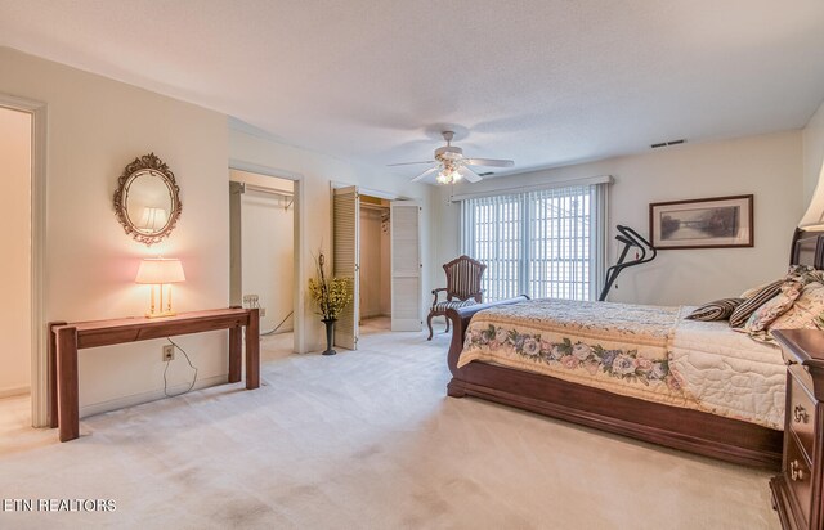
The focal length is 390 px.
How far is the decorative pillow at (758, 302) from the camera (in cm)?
242.0
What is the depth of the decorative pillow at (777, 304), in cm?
214.2
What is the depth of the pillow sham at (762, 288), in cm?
272.9
